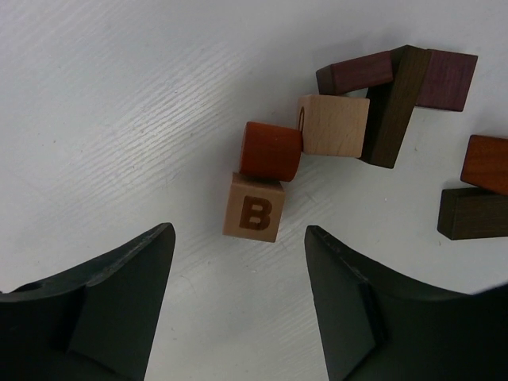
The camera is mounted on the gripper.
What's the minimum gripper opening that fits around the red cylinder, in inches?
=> 1
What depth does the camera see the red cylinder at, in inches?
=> 6
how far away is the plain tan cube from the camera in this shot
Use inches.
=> 6
